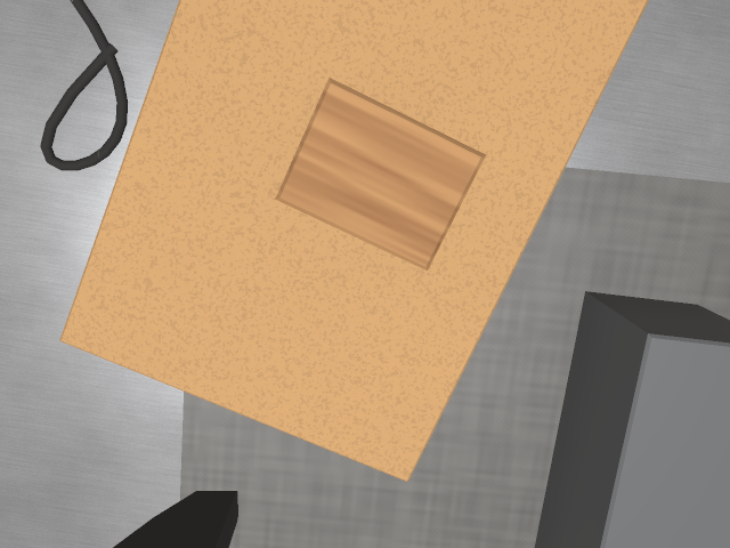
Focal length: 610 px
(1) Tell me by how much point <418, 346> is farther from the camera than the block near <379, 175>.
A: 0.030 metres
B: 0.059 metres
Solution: B
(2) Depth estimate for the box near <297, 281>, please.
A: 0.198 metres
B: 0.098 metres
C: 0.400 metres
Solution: A
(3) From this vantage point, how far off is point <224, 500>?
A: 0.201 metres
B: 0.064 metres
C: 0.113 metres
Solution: C
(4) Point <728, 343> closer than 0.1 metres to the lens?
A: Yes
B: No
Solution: B
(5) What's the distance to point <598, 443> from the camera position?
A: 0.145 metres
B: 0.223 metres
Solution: B
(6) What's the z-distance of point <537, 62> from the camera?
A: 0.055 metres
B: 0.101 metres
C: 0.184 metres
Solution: C
